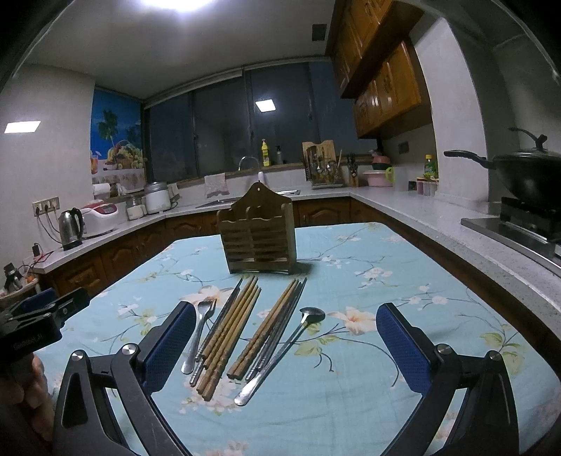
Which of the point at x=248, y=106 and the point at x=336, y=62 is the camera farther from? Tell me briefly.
The point at x=248, y=106, it's more distant.
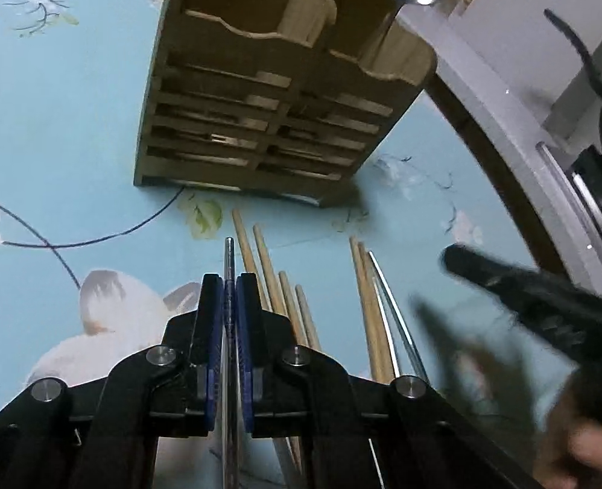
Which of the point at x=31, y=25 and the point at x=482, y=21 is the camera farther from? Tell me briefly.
The point at x=482, y=21, it's more distant.
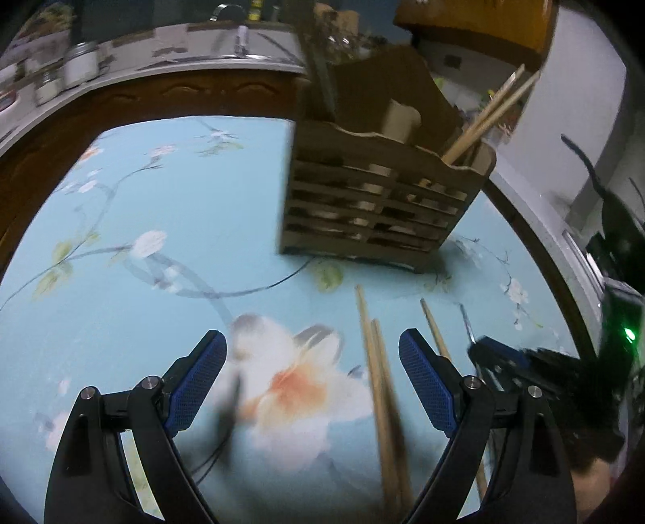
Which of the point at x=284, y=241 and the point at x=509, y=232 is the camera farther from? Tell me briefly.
The point at x=509, y=232, it's more distant.
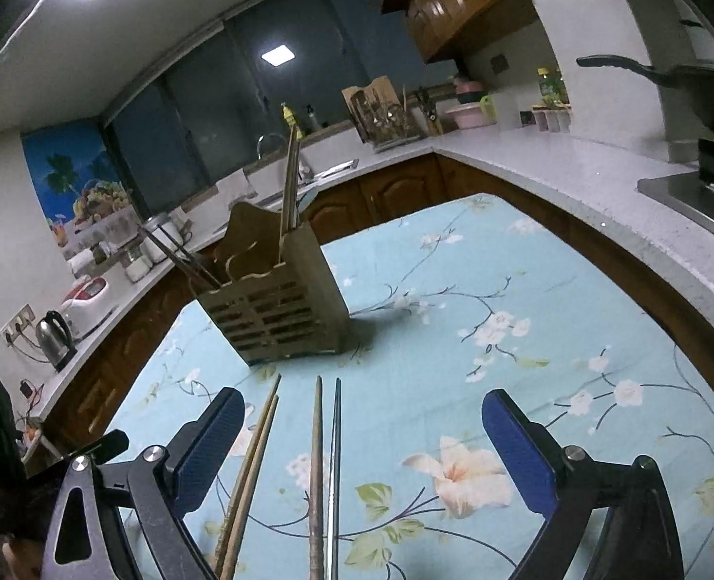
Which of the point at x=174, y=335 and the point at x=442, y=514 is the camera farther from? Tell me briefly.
The point at x=174, y=335, it's more distant.
